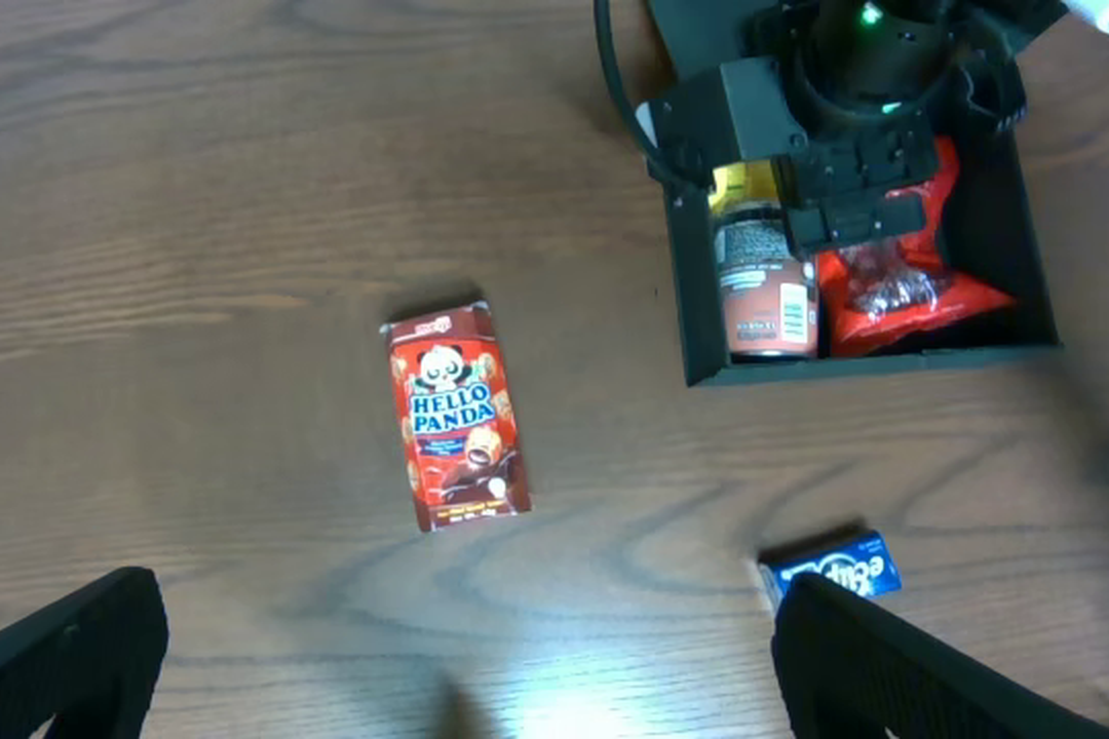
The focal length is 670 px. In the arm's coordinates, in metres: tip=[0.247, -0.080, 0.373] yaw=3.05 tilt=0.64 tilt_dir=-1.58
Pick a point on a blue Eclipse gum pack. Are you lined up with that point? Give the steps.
Blue Eclipse gum pack: pixel (857, 563)
Going straight down, the gripper lands at: (488, 513)
Error right in the picture ≈ 0.241 m
Error up in the picture ≈ -0.030 m
Picture right, in the arm's axes = (cos(yaw), sin(yaw)) = (cos(3.05), sin(3.05)) = (-0.996, 0.091)
Picture up, in the arm's axes = (-sin(yaw), cos(yaw)) = (-0.091, -0.996)
Move = error right · picture right + error up · picture up = 0.241 · (-0.996, 0.091) + (-0.030) · (-0.091, -0.996) = (-0.237, 0.052) m
New position = tip + move = (0.247, -0.080) + (-0.237, 0.052) = (0.010, -0.028) m
Distance to move = √((-0.237)² + 0.052²) = 0.243 m
Lined up (within 0.02 m)? 0.243 ≥ 0.02, so no
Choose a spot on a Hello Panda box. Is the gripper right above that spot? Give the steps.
Hello Panda box: pixel (446, 360)
Going straight down, the gripper lands at: (488, 513)
Error right in the picture ≈ -0.028 m
Error up in the picture ≈ 0.101 m
Picture right, in the arm's axes = (cos(yaw), sin(yaw)) = (cos(3.05), sin(3.05)) = (-0.996, 0.091)
Picture up, in the arm's axes = (-sin(yaw), cos(yaw)) = (-0.091, -0.996)
Move = error right · picture right + error up · picture up = -0.028 · (-0.996, 0.091) + 0.101 · (-0.091, -0.996) = (0.019, -0.103) m
New position = tip + move = (0.247, -0.080) + (0.019, -0.103) = (0.266, -0.183) m
Distance to move = √(0.019² + (-0.103)²) = 0.105 m
Lined up (within 0.02 m)? 0.105 ≥ 0.02, so no
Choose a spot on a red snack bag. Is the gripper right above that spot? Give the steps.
Red snack bag: pixel (894, 294)
Going straight down, the gripper lands at: (488, 513)
Error right in the picture ≈ 0.263 m
Error up in the picture ≈ 0.143 m
Picture right, in the arm's axes = (cos(yaw), sin(yaw)) = (cos(3.05), sin(3.05)) = (-0.996, 0.091)
Picture up, in the arm's axes = (-sin(yaw), cos(yaw)) = (-0.091, -0.996)
Move = error right · picture right + error up · picture up = 0.263 · (-0.996, 0.091) + 0.143 · (-0.091, -0.996) = (-0.275, -0.118) m
New position = tip + move = (0.247, -0.080) + (-0.275, -0.118) = (-0.028, -0.198) m
Distance to move = √((-0.275)² + (-0.118)²) = 0.299 m
Lined up (within 0.02 m)? 0.299 ≥ 0.02, so no
